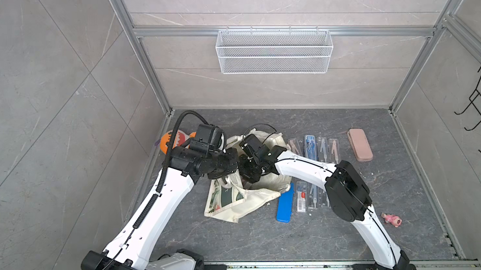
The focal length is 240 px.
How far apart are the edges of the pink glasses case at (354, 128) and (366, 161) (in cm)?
16.5
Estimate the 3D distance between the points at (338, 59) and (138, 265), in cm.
99.2
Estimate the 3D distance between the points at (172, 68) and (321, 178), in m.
0.856
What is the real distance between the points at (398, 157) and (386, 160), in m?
0.061
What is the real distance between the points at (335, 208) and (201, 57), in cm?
82.2
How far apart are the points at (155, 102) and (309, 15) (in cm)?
82.4
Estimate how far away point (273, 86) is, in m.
1.168
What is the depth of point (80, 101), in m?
0.688
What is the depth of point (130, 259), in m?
0.388
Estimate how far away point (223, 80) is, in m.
1.145
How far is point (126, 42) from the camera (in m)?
0.931
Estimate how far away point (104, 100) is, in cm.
80.1
